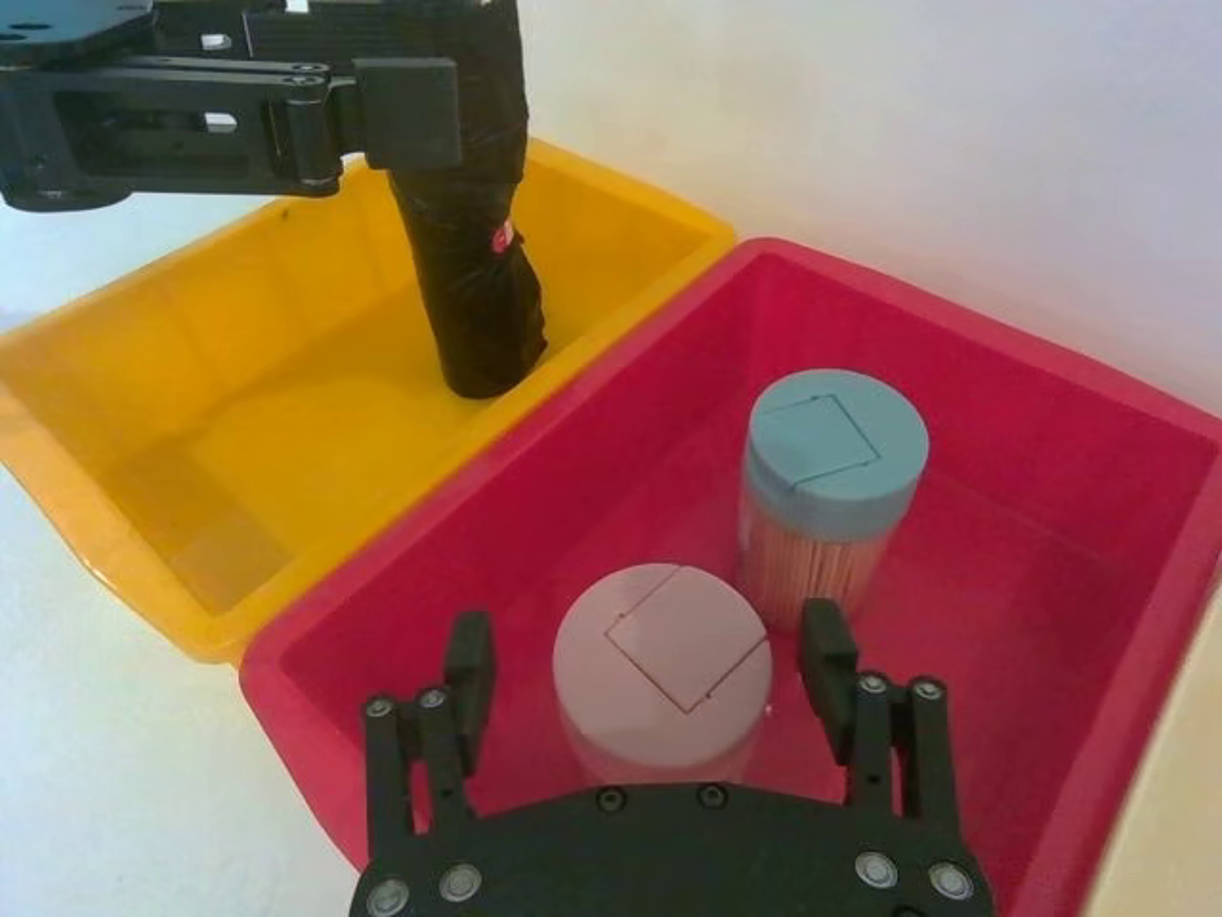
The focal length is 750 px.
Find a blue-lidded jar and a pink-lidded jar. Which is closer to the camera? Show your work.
Blue-lidded jar: at (829, 478), depth ≈ 21.0 cm
Pink-lidded jar: at (663, 658), depth ≈ 16.8 cm
Comparison: 16.8 < 21.0
Answer: pink-lidded jar
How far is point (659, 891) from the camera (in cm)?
9.4
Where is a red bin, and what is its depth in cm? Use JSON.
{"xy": [1072, 633], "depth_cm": 26.8}
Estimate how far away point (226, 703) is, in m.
0.260
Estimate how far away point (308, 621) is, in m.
0.205
